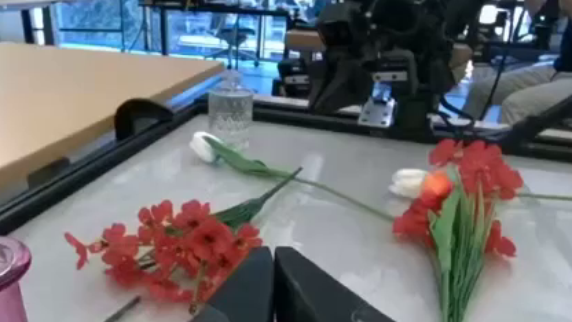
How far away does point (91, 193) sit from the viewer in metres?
0.502

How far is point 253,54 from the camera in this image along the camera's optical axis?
3365 mm

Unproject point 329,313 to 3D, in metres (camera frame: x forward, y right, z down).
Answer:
(0.071, 0.007, 0.024)

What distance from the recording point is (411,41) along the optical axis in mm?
664

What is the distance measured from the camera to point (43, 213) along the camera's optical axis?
0.449m

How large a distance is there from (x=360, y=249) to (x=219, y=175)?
221 millimetres

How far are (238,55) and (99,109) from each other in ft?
9.072

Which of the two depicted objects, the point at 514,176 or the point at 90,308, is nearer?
the point at 90,308

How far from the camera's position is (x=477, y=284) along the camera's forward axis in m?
0.400

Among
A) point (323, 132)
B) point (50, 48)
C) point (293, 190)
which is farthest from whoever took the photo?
point (50, 48)

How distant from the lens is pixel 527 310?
0.372m

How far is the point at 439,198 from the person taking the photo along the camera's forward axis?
45.4 cm

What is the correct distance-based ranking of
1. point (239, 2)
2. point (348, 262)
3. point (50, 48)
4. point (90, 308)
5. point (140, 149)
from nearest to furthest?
point (90, 308), point (348, 262), point (140, 149), point (50, 48), point (239, 2)

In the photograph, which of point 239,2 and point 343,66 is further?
point 239,2

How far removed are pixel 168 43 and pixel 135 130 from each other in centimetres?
291.0

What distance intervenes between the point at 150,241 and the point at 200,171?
9.69 inches

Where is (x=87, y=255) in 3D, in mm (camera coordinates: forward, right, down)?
(355, -168, 80)

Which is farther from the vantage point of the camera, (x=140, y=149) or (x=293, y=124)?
(x=293, y=124)

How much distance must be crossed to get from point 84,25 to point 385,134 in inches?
136.44

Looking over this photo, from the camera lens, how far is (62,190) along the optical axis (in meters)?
0.490

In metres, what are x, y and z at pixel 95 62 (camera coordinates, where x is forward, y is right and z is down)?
(1.095, -0.483, -0.250)

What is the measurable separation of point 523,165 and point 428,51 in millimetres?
213

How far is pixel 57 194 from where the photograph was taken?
480mm
